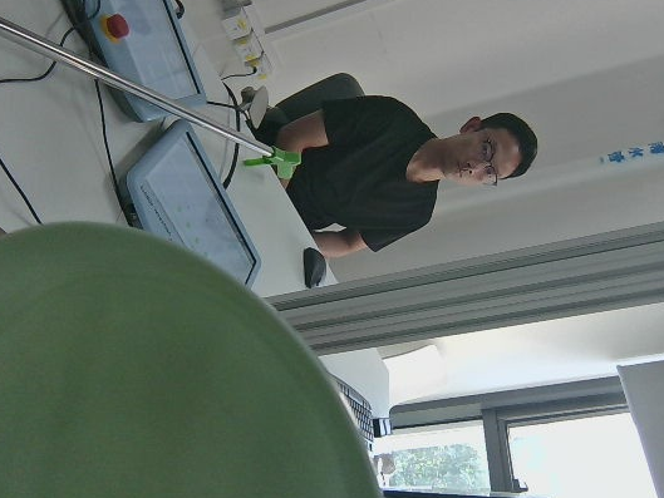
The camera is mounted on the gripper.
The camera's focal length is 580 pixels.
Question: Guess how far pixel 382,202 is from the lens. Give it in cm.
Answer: It's 170.5 centimetres away.

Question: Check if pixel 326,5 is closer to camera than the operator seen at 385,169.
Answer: no

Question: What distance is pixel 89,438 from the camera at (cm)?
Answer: 20.0 centimetres, roughly.

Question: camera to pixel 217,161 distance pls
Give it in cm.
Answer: Maybe 105.3 centimetres.

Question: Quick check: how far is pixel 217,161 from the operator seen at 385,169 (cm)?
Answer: Somewhere around 70.2 centimetres.

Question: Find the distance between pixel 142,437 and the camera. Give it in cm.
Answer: Close to 20.0 centimetres.

